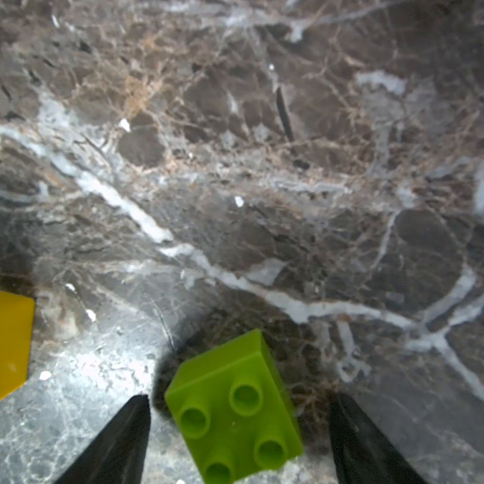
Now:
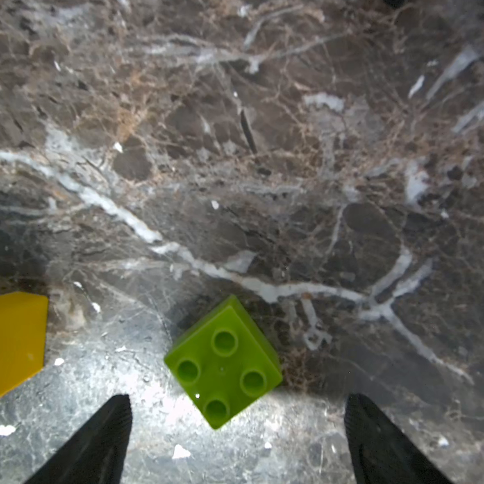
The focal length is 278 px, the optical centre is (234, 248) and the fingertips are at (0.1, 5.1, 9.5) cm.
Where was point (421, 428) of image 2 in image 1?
[470, 481]
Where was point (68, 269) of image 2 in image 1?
[60, 268]
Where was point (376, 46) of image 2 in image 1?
[452, 16]
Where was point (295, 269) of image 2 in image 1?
[331, 285]
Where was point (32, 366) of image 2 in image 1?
[13, 379]
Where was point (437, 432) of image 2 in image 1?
out of view
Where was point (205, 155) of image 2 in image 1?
[231, 140]
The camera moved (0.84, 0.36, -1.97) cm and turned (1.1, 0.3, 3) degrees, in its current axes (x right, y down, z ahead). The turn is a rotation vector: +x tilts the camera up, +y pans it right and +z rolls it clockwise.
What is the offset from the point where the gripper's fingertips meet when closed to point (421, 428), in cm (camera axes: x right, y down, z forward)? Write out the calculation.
In image 1: (470, 481)
Lens distortion: small
Corrected for the turn = (470, 481) rotated by (-1.1, -0.3, -3) degrees = (483, 476)
Shift in x = 483 − 421 = 62 px
Pixels from centre = 483 − 234 = 249 px
Depth = (focal length × move right − pixels from centre × move ahead) / shift = (278 × 0.84 − 249 × (-1.97)) / 62 = (233.52 − (-490.53)) / 62 = 724.05 / 62 = 11.7 cm
Right of the camera ≈ 7.9 cm
Down from the camera ≈ 7.1 cm
From the fingertips = (right, down, depth) − fingertips = (7.9, 7.1, 11.7) − (0.1, 5.1, 9.5) = (7.8, 2.0, 2.2) cm
Between the fingers? no
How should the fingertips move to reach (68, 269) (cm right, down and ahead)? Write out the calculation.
In image 1: (60, 268)
Lens distortion: small
Corrected for the turn = (60, 268) rotated by (-1.1, -0.3, -3) degrees = (59, 283)
Shift in y = 283 − 269 = 14 px
Pixels from centre = 283 − 248 = 35 px
Depth = (focal length × move down − pixels from centre × move ahead) / shift = (278 × 0.36 − 35 × (-1.97)) / 14 = (100.08 − (-68.95)) / 14 = 169.03 / 14 = 12.1 cm
Right of the camera = (x − centre x) × depth / focal length = (68 − 234) × 12.1 / 278 = -7.2 cm
Down from the camera = (y − centre y) × depth / focal length = (269 − 248) × 12.1 / 278 = 0.9 cm
From the fingertips = (right, down, depth) − fingertips = (-7.2, 0.9, 12.1) − (0.1, 5.1, 9.5) = (-7.3, -4.2, 2.6) cm
Between the fingers? no
